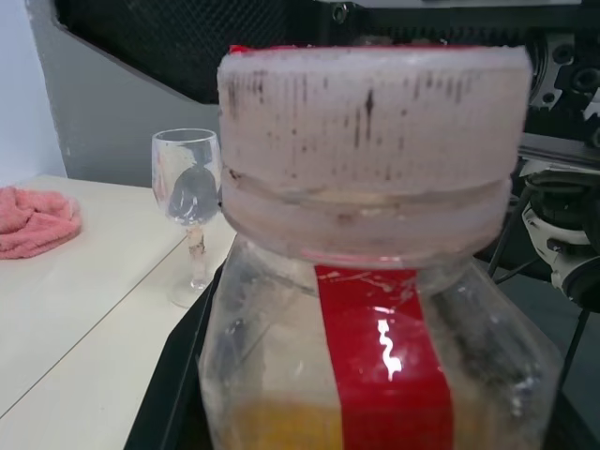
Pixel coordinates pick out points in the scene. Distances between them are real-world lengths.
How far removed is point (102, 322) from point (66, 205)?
0.245 m

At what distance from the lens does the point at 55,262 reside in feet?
1.483

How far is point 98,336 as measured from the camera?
342 millimetres

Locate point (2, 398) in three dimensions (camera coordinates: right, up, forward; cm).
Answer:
(-22.9, -13.1, 27.9)

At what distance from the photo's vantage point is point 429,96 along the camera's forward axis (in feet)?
0.179

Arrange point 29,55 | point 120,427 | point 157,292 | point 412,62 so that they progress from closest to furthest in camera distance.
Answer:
1. point 412,62
2. point 120,427
3. point 157,292
4. point 29,55

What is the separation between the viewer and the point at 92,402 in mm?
280

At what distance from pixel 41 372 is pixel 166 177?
192 millimetres

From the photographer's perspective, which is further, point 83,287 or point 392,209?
point 83,287

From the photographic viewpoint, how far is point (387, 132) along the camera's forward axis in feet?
0.185

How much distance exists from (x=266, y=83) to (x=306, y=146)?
0.038 ft

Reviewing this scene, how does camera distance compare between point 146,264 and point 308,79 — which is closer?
point 308,79

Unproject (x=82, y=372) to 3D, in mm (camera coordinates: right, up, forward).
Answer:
(-182, -121, 304)

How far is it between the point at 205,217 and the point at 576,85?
1.004 feet

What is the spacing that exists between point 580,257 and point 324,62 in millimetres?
281

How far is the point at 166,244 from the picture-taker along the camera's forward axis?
50.1cm

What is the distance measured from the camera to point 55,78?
0.699 m

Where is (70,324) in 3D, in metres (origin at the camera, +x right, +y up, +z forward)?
(-0.223, -0.095, 0.353)

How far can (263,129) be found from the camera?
0.206 ft

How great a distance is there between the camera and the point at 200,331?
0.229 ft

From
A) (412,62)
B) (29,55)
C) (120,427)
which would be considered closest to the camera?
(412,62)

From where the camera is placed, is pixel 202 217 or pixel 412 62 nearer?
pixel 412 62
